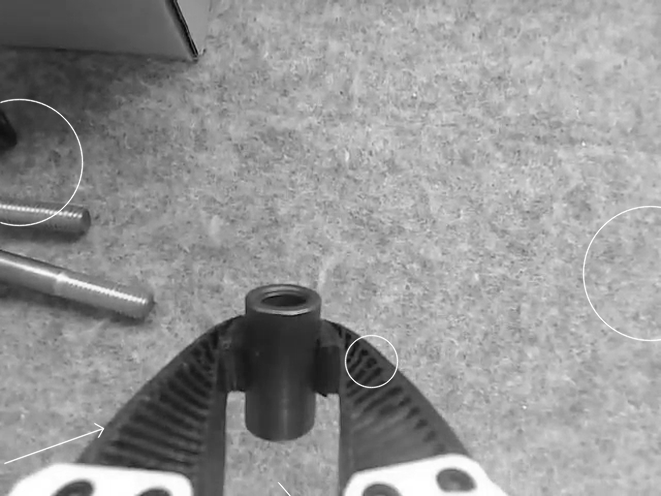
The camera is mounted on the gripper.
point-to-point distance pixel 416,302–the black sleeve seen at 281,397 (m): 0.064
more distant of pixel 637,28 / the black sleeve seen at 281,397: pixel 637,28
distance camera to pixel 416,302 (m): 0.163
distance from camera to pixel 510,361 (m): 0.160
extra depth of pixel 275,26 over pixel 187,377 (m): 0.077
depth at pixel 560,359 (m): 0.160
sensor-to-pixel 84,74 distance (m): 0.179
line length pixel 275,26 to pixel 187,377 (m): 0.137
